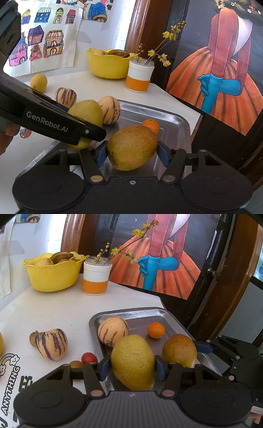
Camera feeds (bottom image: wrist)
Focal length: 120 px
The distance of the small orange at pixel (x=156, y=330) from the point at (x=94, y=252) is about 57.0 cm.
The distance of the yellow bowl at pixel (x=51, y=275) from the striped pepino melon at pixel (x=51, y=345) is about 21.0 cm.
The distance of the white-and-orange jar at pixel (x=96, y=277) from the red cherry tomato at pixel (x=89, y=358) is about 22.7 cm.
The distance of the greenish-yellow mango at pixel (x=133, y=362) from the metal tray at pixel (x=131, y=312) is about 17.4 cm.
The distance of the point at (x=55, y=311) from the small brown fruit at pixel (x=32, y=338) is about 10.7 cm.
